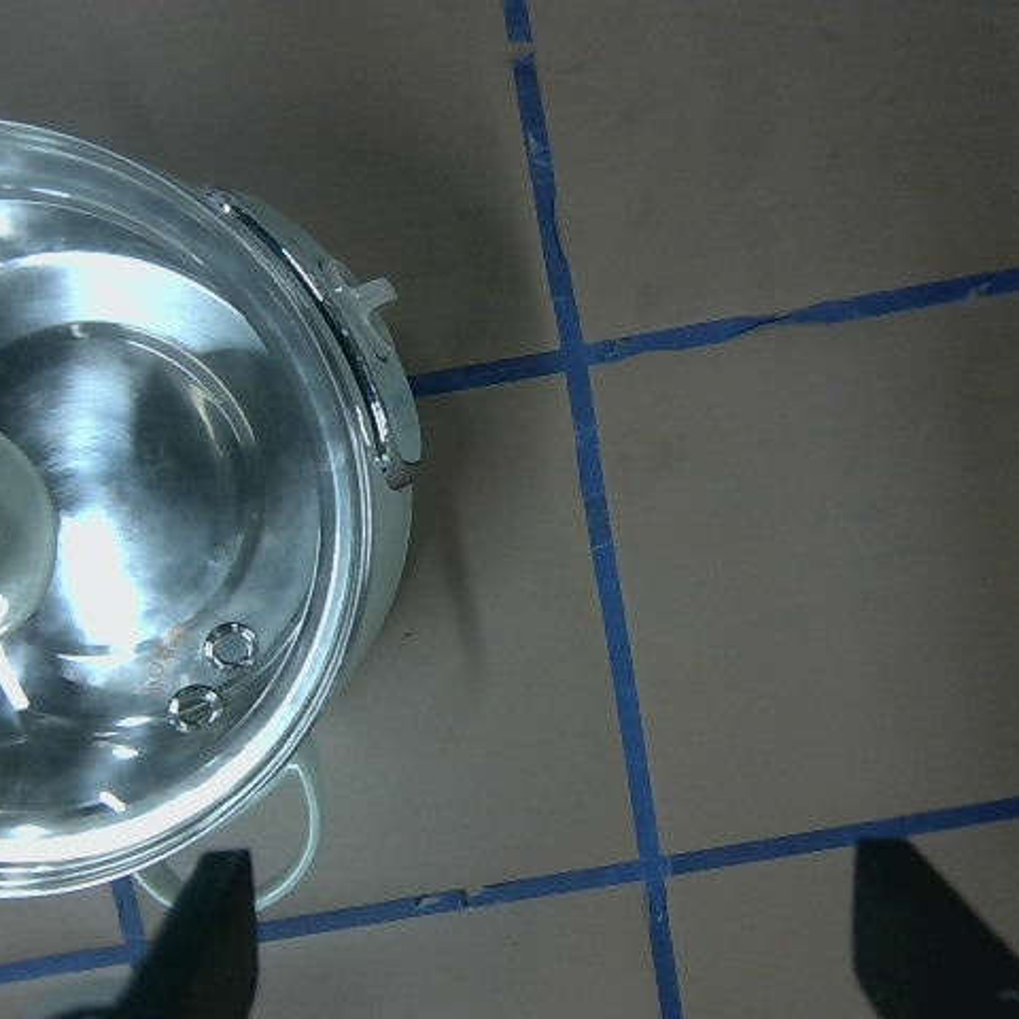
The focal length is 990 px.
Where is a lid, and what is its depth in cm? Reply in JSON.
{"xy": [24, 720], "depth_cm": 37.0}
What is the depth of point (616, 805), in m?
0.451
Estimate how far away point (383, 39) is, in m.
0.413
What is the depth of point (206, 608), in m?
0.382
